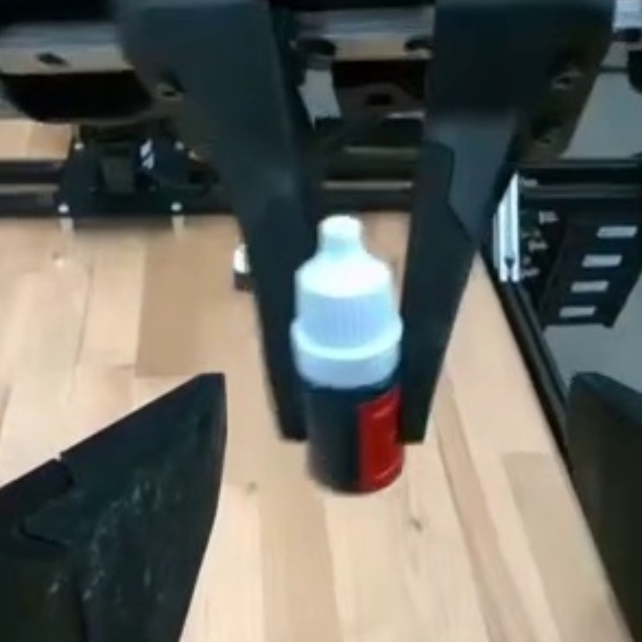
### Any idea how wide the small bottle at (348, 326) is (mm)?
around 17mm

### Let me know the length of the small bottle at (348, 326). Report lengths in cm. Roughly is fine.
around 5cm

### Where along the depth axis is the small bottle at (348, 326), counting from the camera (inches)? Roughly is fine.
around 4in

